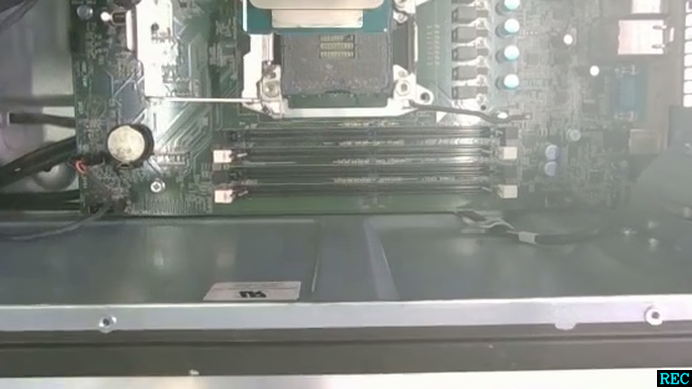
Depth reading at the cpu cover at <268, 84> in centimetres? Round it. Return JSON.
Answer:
{"answer_cm": 26}
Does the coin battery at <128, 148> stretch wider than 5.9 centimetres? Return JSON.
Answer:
{"answer": false}
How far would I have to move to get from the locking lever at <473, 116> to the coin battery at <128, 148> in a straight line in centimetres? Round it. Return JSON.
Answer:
{"answer_cm": 19}
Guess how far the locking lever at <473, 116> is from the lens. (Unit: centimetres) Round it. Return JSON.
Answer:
{"answer_cm": 27}
